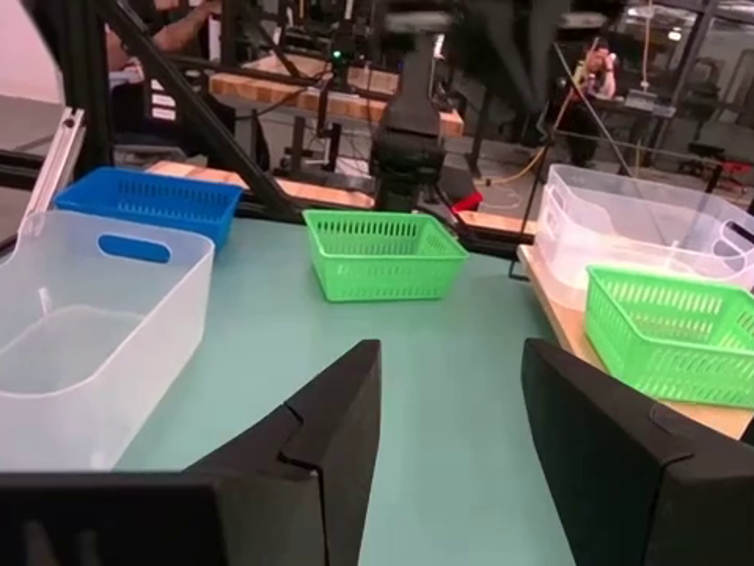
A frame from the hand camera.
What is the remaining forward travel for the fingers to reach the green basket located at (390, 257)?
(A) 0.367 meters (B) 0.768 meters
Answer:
A
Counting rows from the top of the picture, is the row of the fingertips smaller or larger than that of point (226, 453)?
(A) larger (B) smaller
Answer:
B
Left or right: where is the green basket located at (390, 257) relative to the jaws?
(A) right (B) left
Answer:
B
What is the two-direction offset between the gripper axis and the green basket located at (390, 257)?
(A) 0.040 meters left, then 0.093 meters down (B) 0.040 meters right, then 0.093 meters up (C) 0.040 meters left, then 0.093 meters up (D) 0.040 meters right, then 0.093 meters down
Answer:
A
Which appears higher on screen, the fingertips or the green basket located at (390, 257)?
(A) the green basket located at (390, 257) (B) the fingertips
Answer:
A
